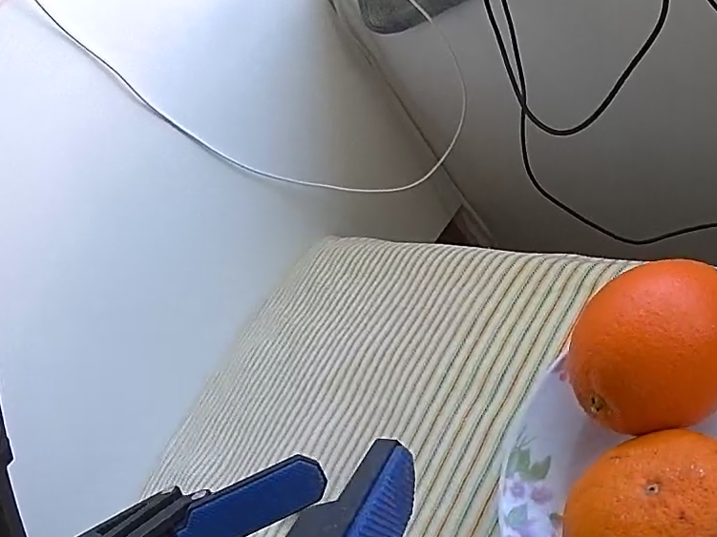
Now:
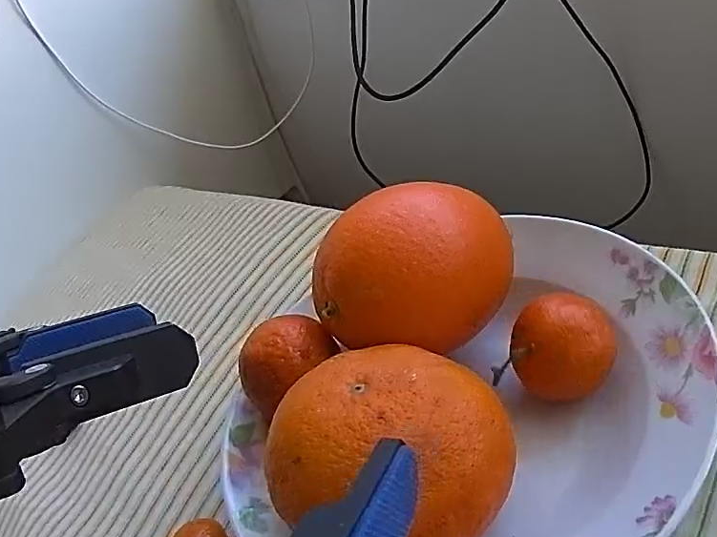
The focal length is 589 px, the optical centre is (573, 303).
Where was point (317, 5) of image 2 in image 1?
[456, 36]
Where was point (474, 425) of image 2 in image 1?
out of view
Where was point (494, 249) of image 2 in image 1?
out of view
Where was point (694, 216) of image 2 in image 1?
out of view
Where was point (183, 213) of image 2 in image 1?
[371, 269]
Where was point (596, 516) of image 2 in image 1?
out of view
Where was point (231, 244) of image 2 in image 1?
[436, 302]
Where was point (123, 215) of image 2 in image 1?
[303, 275]
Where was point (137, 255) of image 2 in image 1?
[332, 318]
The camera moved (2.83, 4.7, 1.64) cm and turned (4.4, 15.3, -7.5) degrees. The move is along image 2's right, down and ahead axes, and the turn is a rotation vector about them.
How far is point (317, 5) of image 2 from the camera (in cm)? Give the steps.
Match in image 1: (456, 36)
Lens distortion: too large to triangulate
Estimated depth ≈ 44.3 cm
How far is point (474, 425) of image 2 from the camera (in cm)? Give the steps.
Match in image 1: out of view, so can't triangulate
Estimated depth ≈ 15.2 cm
